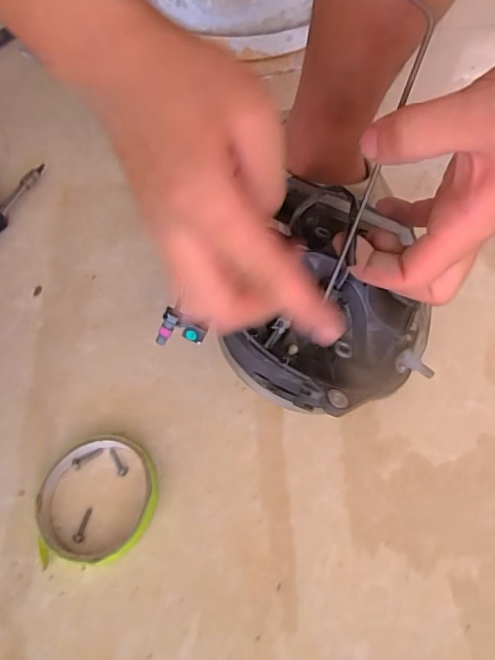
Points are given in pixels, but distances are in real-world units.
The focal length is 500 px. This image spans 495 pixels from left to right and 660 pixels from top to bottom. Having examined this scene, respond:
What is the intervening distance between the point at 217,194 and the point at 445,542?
0.30m

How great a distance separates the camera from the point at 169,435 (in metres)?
0.40

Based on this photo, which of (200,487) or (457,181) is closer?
(457,181)

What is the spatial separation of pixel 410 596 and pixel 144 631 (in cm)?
17.9

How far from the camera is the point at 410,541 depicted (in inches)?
13.94

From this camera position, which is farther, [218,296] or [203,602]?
[203,602]

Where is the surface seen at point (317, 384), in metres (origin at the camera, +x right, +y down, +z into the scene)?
(0.037, 0.029, 0.262)

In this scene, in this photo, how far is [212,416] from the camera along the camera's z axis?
1.315ft

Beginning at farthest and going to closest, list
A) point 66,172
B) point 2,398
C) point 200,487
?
point 66,172 > point 2,398 > point 200,487

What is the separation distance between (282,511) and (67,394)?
0.20 meters

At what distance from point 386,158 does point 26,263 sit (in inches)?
14.71

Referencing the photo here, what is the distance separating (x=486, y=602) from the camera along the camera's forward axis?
0.33 m

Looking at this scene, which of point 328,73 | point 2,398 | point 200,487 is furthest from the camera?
point 2,398

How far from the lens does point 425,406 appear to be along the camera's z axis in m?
0.40

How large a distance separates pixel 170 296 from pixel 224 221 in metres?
0.27

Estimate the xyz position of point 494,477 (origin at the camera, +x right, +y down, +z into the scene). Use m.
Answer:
(0.186, 0.111, 0.374)

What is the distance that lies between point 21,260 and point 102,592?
0.993ft

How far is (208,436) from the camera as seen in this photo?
0.39 m

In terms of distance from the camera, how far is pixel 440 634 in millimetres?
326

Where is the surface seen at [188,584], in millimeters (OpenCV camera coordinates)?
(-41, 174, 343)

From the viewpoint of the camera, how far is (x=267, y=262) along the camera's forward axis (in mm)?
198

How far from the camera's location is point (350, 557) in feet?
1.15

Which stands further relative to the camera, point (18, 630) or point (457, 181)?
point (18, 630)
